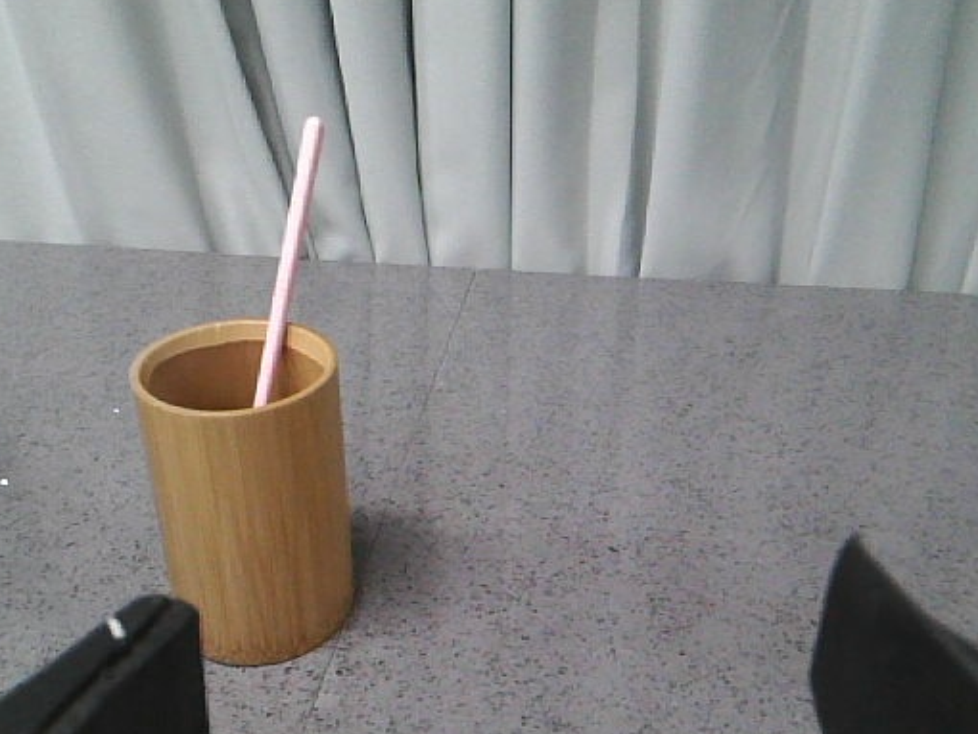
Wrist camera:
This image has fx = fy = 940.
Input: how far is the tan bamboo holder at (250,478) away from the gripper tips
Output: 10.5 in
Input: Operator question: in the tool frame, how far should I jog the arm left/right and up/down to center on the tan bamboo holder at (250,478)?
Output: 3.8 in to the left and 3.4 in down
